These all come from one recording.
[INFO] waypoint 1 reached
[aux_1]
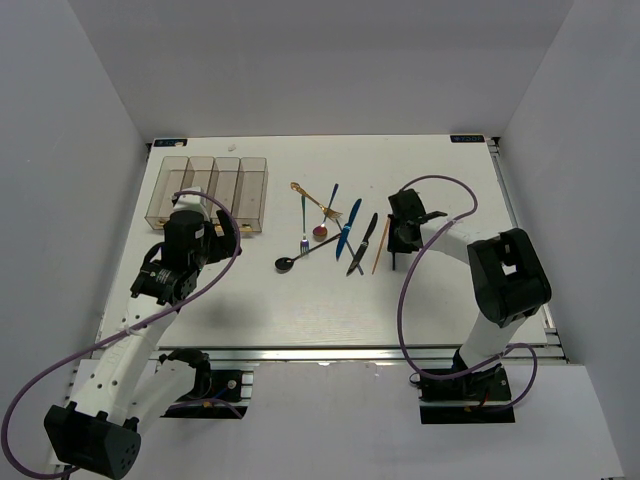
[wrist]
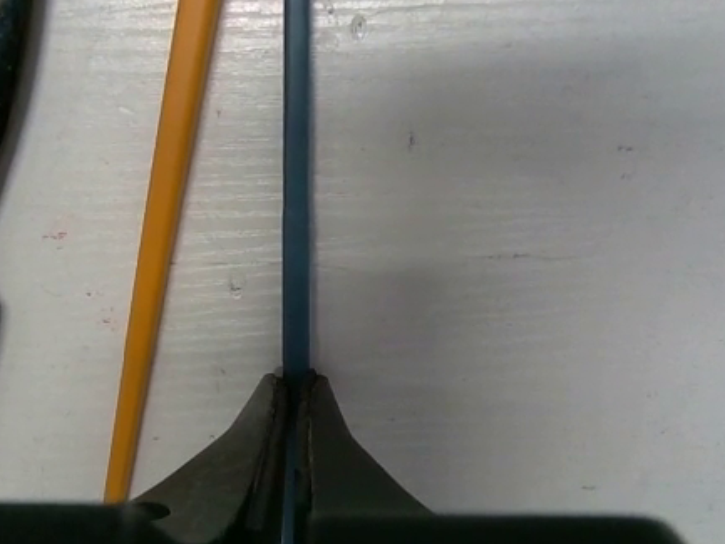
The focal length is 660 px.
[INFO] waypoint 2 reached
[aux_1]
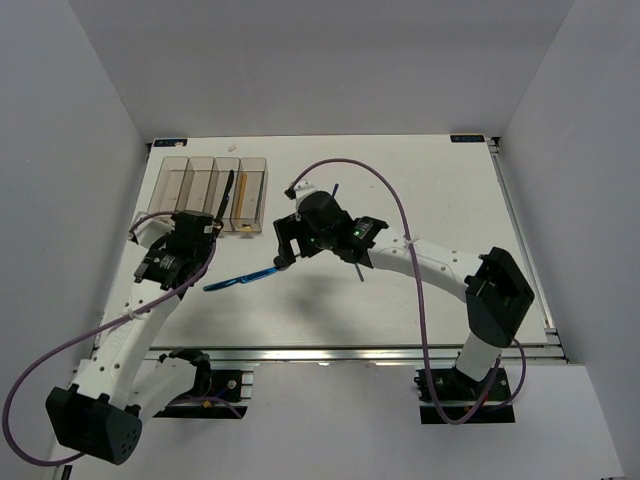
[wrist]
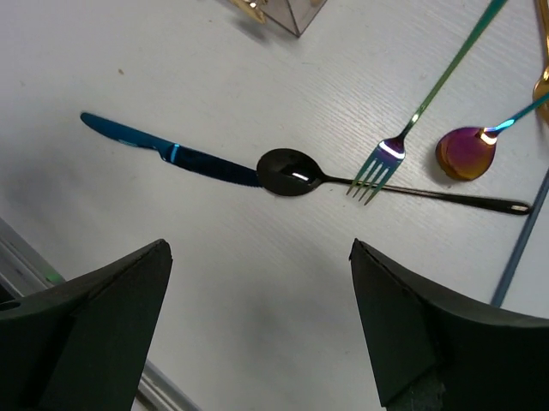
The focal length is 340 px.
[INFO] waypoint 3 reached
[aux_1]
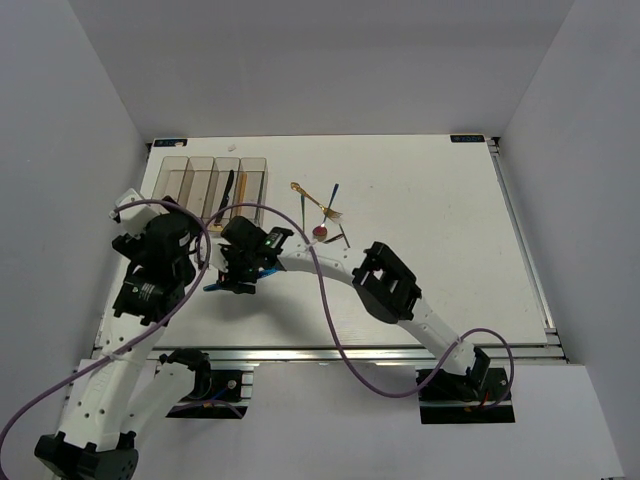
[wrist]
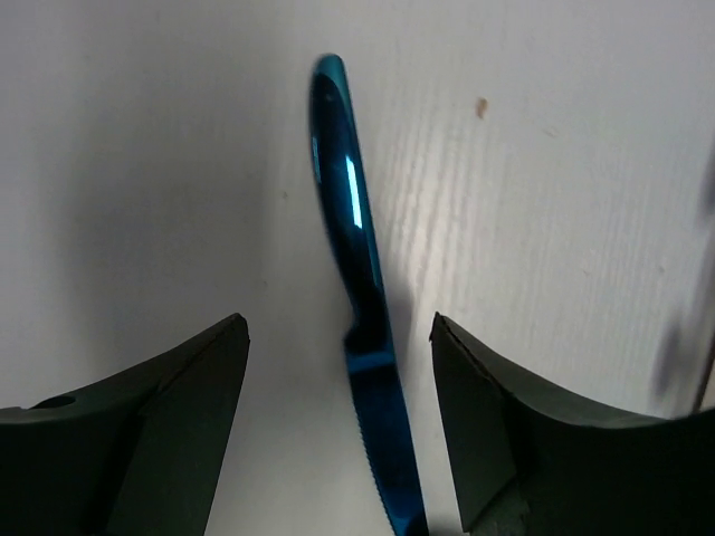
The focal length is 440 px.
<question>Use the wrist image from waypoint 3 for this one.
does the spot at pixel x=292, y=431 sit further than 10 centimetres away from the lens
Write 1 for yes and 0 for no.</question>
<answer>1</answer>
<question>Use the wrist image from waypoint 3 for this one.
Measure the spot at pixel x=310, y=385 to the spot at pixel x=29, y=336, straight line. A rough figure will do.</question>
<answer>11 centimetres</answer>
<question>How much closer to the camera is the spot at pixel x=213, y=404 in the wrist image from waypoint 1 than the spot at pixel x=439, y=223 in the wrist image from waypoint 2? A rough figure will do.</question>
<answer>12 centimetres</answer>
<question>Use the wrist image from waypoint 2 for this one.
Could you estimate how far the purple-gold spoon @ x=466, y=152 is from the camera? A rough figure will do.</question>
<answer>24 centimetres</answer>
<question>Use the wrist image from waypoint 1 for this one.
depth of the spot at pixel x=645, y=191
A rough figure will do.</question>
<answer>13 centimetres</answer>
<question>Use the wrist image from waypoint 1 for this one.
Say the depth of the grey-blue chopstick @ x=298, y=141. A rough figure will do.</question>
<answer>13 centimetres</answer>
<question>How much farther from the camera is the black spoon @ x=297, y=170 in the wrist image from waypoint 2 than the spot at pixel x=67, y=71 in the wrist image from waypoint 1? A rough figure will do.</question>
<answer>15 centimetres</answer>
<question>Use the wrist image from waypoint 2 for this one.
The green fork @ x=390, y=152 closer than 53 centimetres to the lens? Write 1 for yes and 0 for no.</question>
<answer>1</answer>
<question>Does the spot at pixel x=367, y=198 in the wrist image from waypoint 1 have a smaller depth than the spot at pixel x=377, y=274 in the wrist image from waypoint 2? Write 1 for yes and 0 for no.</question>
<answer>0</answer>
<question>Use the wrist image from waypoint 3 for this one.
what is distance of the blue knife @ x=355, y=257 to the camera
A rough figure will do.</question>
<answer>16 centimetres</answer>
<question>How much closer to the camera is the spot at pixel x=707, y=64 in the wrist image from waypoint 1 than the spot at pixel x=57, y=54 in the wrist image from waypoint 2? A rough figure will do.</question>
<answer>22 centimetres</answer>
